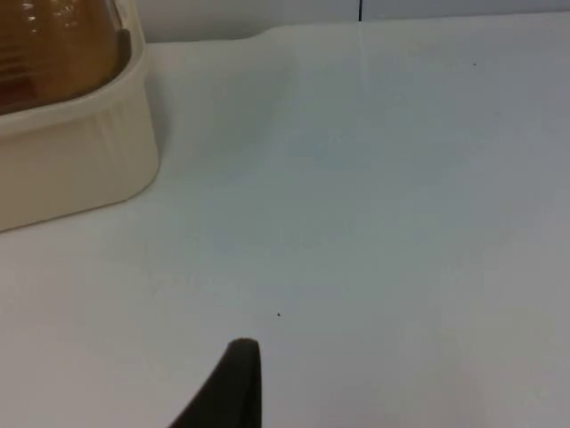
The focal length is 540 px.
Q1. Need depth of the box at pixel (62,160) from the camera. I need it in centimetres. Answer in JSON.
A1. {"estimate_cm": 46.6}

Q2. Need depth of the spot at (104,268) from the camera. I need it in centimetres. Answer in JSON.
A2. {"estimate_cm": 48.2}

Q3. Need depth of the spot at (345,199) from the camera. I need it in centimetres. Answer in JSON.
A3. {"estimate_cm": 52.3}

